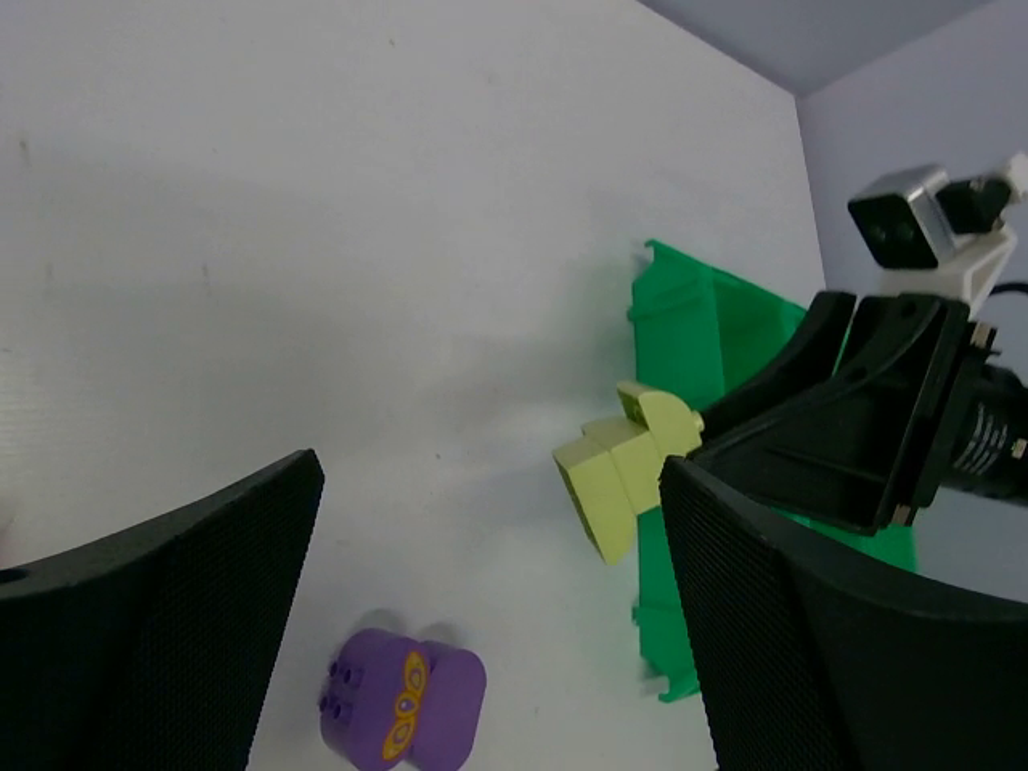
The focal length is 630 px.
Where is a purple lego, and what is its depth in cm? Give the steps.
Location: (402, 699)
Endpoints: (324, 689), (478, 724)
Apparent size = √((478 − 324)² + (724 − 689)²) = 158 px
Physical size ≈ 8.3 cm
Distance from the camera = focal length × physical size ÷ apparent size = 630 × 8.3 ÷ 158 = 33.1 cm
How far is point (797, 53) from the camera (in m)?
0.72
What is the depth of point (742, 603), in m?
0.10
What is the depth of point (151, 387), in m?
0.29
